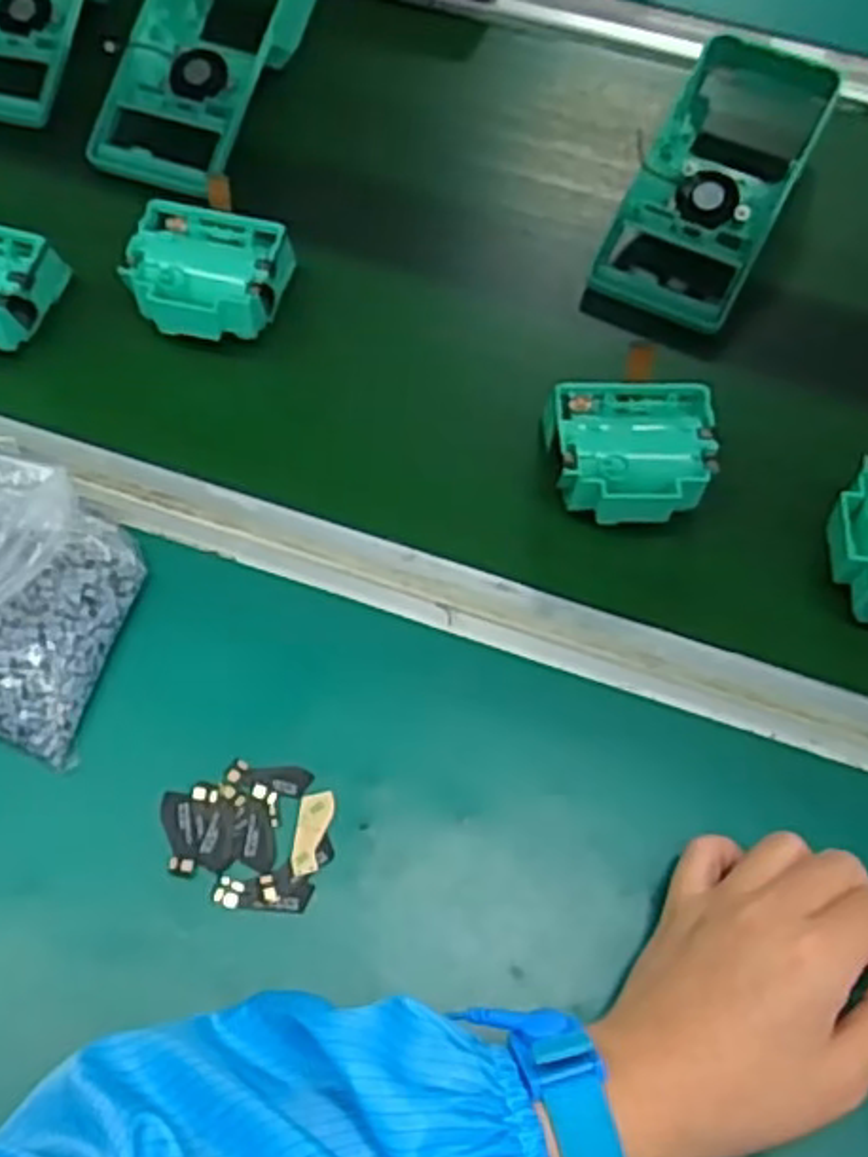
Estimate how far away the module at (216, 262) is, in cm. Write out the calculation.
Endpoints: (118, 271), (294, 271)
Real span ≈ 9.2 cm
Span in pixels = 294 - 118 = 176 px
Focal length ≈ 1050 px
Depth = focal length × real span / span in pixels = 1050 × 9.2 / 176 = 54.9 cm
